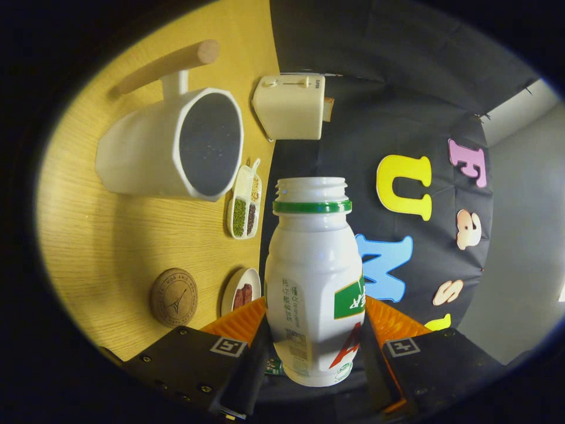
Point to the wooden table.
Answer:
[115, 247]

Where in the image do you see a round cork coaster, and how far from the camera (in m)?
(173,297), 0.207 m

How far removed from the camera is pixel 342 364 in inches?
3.47

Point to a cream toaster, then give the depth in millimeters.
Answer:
(289,106), 396 millimeters

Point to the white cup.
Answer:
[173,147]

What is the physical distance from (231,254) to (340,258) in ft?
1.33

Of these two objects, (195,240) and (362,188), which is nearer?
(195,240)

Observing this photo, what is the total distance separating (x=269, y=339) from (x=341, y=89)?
3.731 ft

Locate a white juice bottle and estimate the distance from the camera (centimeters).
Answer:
(315, 277), 8.2 centimeters

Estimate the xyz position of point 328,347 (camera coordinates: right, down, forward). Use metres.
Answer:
(0.022, 0.089, 0.082)

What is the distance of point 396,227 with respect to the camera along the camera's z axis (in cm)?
71.1

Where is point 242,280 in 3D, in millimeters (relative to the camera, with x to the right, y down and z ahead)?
(-103, 185, 436)

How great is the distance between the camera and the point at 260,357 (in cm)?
7.3

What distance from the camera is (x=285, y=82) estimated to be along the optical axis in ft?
1.26

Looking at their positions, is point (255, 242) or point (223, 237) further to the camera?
point (255, 242)

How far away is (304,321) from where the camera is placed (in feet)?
0.27

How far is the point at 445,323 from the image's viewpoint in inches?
24.39

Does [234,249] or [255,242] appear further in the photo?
[255,242]

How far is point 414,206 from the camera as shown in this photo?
2.335ft

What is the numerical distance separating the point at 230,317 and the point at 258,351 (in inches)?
1.42

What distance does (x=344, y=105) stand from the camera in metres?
0.79

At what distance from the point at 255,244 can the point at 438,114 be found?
51.04 inches
